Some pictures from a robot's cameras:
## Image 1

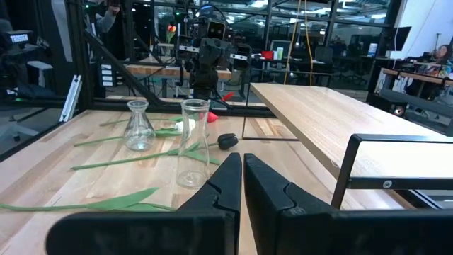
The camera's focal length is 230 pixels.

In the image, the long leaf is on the left.
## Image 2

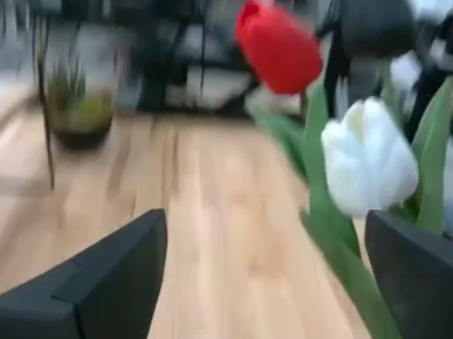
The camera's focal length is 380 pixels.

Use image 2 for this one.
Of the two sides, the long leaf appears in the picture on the right.
